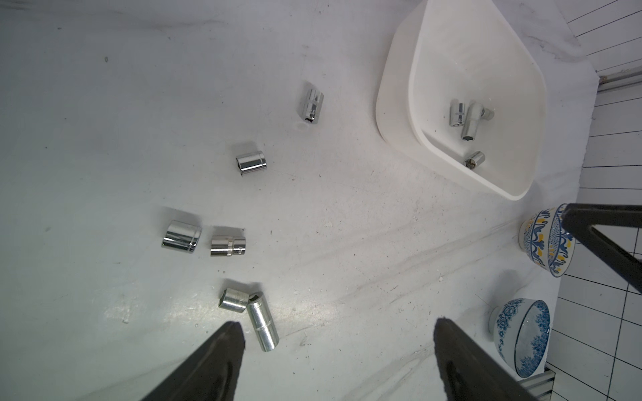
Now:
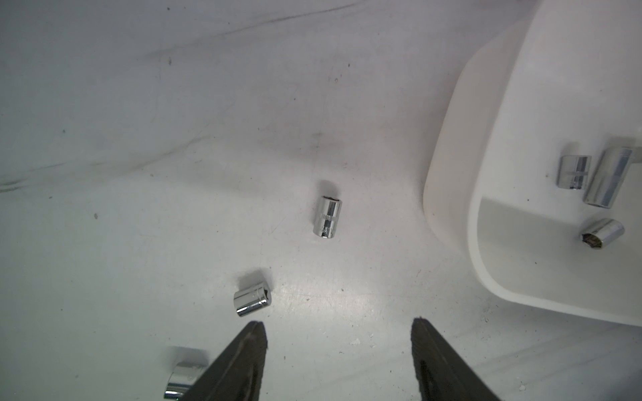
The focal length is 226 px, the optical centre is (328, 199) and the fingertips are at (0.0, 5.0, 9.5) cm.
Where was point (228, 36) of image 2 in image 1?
out of view
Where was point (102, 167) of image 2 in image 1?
[122, 16]
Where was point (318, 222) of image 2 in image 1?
[305, 109]
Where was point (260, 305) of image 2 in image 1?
[260, 167]
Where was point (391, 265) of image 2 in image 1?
[354, 161]
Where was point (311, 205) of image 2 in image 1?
[298, 99]
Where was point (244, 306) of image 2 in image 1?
[247, 165]
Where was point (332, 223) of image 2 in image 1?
[317, 109]
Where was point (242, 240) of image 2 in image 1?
[243, 115]
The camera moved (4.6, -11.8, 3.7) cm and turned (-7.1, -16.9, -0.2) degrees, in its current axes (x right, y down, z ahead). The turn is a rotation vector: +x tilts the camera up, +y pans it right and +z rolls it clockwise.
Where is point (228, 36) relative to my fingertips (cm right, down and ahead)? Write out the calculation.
In image 1: out of view, so can't triangulate
Depth ≈ 13.4 cm
Right of the camera ≈ -6.0 cm
Down from the camera ≈ -9.1 cm
From the fingertips = (right, down, depth) - fingertips = (-6.0, -9.1, 13.4) - (0.0, 5.0, 9.5) = (-6.0, -14.1, 3.9) cm
Is that point where the fingertips would close? no
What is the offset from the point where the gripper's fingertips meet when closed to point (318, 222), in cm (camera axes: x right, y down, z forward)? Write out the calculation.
In image 1: (305, 109)
Lens distortion: small
Without the rotation = (305, 109) rotated by (7.1, 16.9, 0.2) degrees = (373, 73)
Disparity in y = 73 - 222 = -149 px
Pixels from centre = 73 - 199 = -126 px
Depth = (focal length × move down - pixels from centre × move ahead) / disparity = (226 × (-11.8) - (-126) × 3.7) / (-149) = (-2666.8 - (-466.2)) / (-149) = -2200.6 / (-149) = 14.8 cm
Right of the camera = (x - centre x) × depth / focal length = (318 - 328) × 14.8 / 226 = -0.7 cm
Down from the camera = (y - centre y) × depth / focal length = (222 - 199) × 14.8 / 226 = 1.5 cm
From the fingertips = (right, down, depth) - fingertips = (-0.7, 1.5, 14.8) - (0.0, 5.0, 9.5) = (-0.7, -3.5, 5.3) cm
Is that point where the fingertips would close? no
